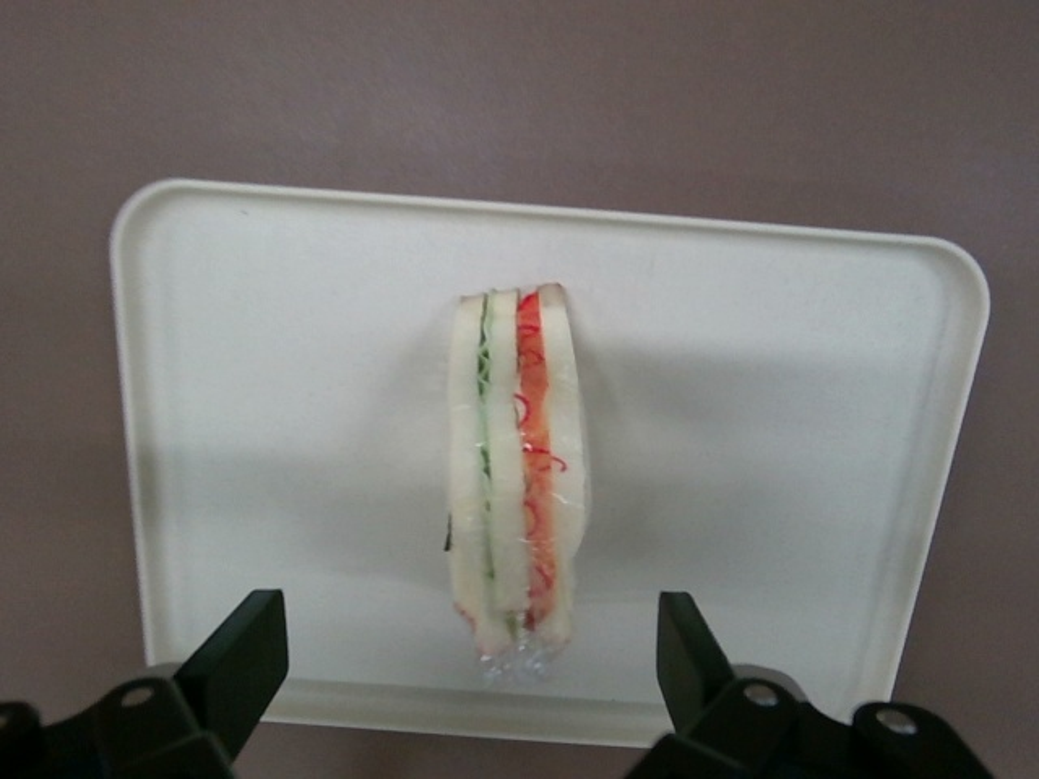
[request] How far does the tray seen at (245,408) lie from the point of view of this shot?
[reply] 29.5 centimetres
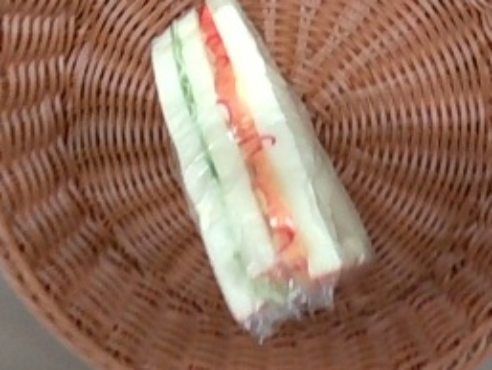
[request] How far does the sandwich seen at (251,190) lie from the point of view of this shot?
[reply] 29.0 centimetres
